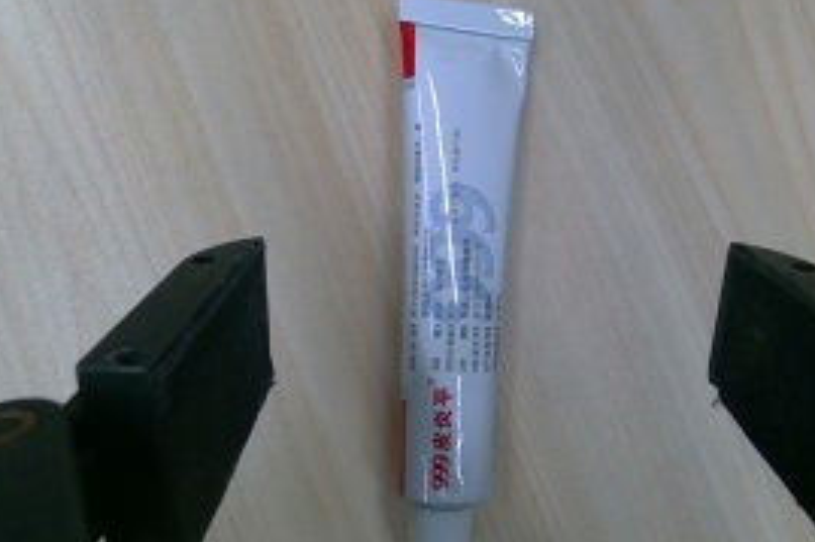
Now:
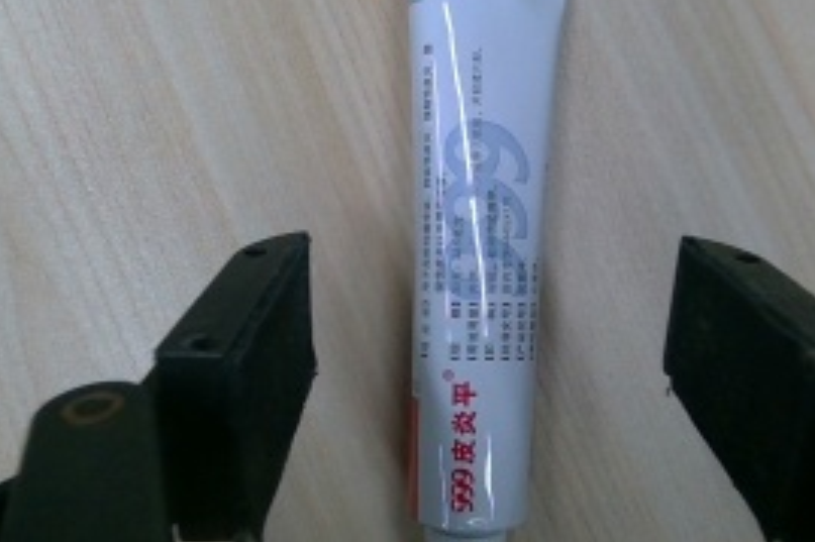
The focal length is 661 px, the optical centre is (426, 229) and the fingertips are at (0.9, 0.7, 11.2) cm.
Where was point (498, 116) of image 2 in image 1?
[473, 181]
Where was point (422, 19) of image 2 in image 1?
[414, 103]
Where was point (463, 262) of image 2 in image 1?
[443, 294]
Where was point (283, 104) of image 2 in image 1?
[299, 163]
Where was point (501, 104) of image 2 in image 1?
[475, 171]
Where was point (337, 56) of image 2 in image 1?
[344, 126]
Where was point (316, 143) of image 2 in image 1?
[326, 195]
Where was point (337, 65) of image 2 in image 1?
[344, 133]
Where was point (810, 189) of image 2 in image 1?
[715, 239]
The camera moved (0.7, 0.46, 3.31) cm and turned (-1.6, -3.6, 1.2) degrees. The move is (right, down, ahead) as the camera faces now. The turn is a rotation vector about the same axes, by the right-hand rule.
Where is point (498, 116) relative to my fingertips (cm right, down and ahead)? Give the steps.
In image 1: (473, 181)
Lens distortion: small
Corrected for the turn = (473, 181) rotated by (1.6, 3.6, -1.2) degrees = (514, 161)
Disparity in y = 161 - 116 = 45 px
Pixels from centre = 161 - 229 = -68 px
Depth = (focal length × move down - pixels from centre × move ahead) / disparity = (661 × 0.46 - (-68) × 3.31) / 45 = (304.06 - (-225.08)) / 45 = 529.14 / 45 = 11.8 cm
Right of the camera = (x - centre x) × depth / focal length = (498 - 426) × 11.8 / 661 = 1.3 cm
Down from the camera = (y - centre y) × depth / focal length = (116 - 229) × 11.8 / 661 = -2.0 cm
From the fingertips = (right, down, depth) - fingertips = (1.3, -2.0, 11.8) - (0.9, 0.7, 11.2) = (0.4, -2.7, 0.6) cm
Between the fingers? no
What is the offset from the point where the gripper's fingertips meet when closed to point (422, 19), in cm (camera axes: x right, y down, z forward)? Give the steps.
In image 1: (414, 103)
Lens distortion: small
Corrected for the turn = (414, 103) rotated by (1.6, 3.6, -1.2) degrees = (453, 84)
Disparity in y = 84 - 19 = 65 px
Pixels from centre = 84 - 229 = -145 px
Depth = (focal length × move down - pixels from centre × move ahead) / disparity = (661 × 0.46 - (-145) × 3.31) / 65 = (304.06 - (-479.95)) / 65 = 784.01 / 65 = 12.1 cm
Right of the camera = (x - centre x) × depth / focal length = (422 - 426) × 12.1 / 661 = -0.1 cm
Down from the camera = (y - centre y) × depth / focal length = (19 - 229) × 12.1 / 661 = -3.8 cm
From the fingertips = (right, down, depth) - fingertips = (-0.1, -3.8, 12.1) - (0.9, 0.7, 11.2) = (-1.0, -4.5, 0.9) cm
Between the fingers? no
